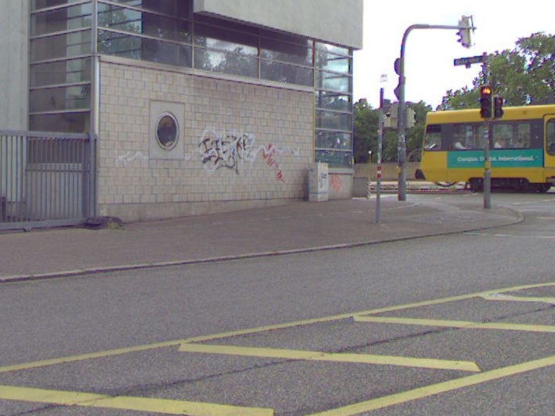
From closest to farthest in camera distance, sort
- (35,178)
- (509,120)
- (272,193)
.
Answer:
1. (35,178)
2. (272,193)
3. (509,120)

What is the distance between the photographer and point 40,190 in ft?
58.5

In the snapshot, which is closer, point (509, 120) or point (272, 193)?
point (272, 193)

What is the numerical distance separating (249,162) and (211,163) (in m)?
1.71

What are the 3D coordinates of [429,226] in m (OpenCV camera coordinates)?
(2.97, 0.35, 17.02)

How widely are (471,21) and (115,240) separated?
23679mm

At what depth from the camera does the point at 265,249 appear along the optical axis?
13.3 metres

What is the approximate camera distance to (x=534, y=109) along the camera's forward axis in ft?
112

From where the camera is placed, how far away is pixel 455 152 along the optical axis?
36067 mm

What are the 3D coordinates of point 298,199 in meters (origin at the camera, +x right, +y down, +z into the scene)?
(0.51, -0.23, 22.26)

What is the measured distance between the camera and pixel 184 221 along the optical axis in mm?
16743

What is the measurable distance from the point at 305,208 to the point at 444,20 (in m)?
14.1

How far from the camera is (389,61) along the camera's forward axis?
2780 cm

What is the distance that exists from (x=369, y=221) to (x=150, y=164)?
521 cm

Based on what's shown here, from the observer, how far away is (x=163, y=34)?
61.9ft

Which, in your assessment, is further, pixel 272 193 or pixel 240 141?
pixel 272 193

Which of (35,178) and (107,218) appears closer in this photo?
(107,218)

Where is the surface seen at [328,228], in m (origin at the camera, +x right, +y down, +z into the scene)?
(0.94, 0.38, 16.33)

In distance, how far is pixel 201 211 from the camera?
62.6 ft

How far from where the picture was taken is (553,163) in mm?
33846

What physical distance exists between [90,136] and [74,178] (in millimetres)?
1089

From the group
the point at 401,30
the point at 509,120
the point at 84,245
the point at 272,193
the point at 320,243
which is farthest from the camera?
the point at 509,120

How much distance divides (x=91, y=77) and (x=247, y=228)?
488cm
